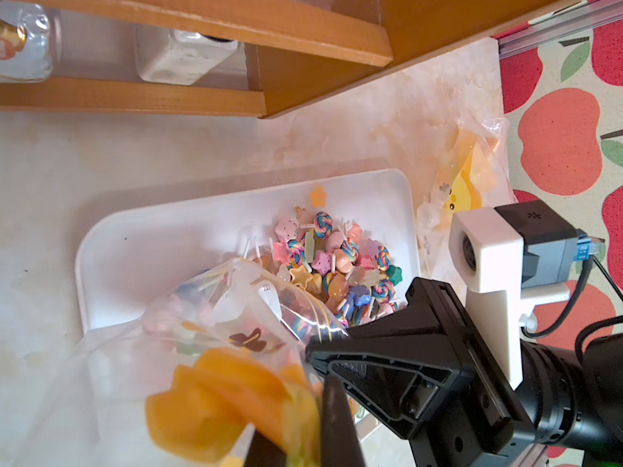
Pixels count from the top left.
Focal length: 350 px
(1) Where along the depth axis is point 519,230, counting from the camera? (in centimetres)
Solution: Approximately 18.0cm
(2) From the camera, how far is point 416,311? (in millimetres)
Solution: Approximately 230mm
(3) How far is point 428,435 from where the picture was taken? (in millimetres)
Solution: Approximately 215mm
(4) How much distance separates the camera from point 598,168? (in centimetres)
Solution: Approximately 65.8cm
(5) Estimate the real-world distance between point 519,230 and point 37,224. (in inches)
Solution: Approximately 11.1in
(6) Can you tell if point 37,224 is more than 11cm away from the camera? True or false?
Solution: True
